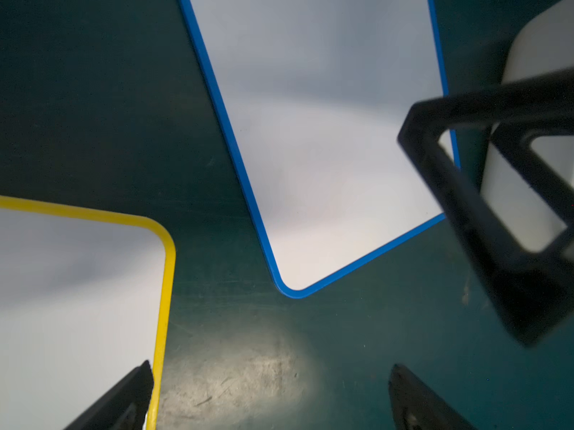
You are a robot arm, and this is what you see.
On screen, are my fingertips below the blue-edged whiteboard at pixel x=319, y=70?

yes

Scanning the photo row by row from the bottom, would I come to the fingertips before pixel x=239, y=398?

no

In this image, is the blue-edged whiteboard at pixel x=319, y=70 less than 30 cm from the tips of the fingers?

yes

